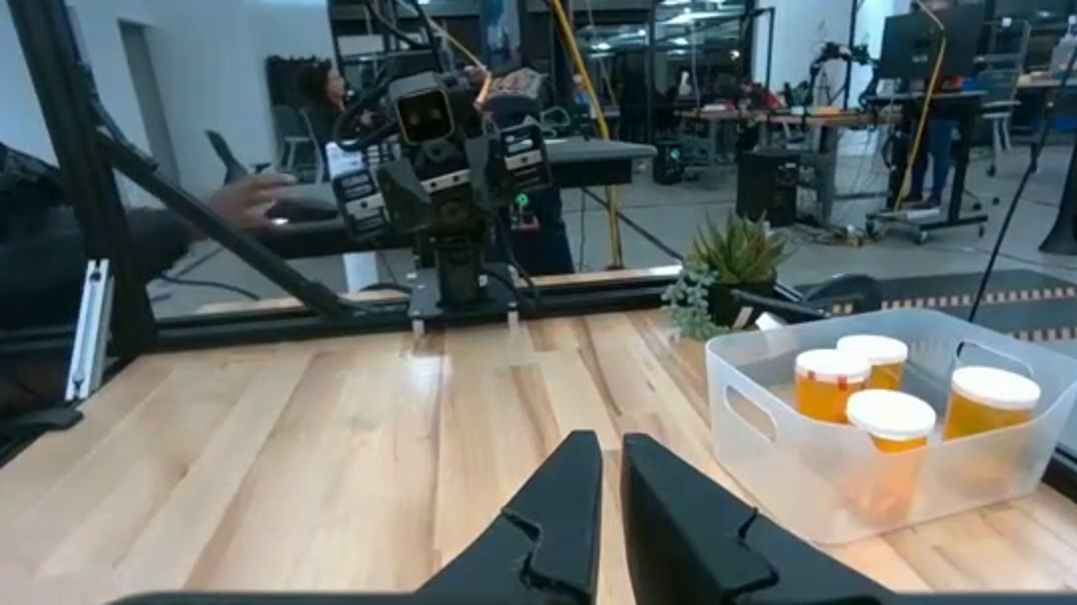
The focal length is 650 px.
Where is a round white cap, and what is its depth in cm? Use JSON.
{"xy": [828, 364], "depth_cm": 42.5}
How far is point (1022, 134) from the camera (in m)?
4.130
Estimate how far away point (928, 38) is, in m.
3.471
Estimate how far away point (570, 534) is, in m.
0.070
